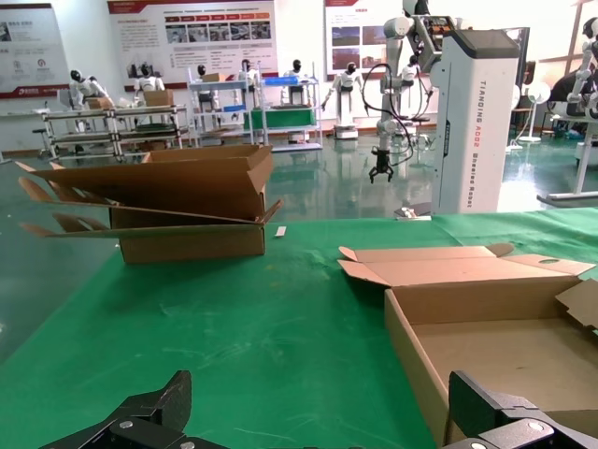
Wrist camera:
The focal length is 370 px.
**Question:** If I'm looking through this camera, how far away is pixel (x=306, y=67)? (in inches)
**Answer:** around 238 in

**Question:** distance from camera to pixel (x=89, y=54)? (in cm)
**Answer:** around 564 cm

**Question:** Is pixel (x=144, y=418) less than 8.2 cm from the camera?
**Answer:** no

